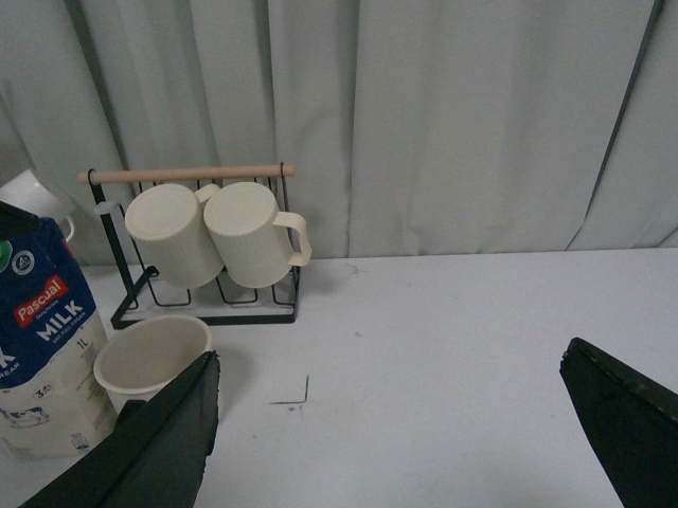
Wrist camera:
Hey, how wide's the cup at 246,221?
Close to 0.087 m.
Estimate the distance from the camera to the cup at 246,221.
That's 0.416 m.
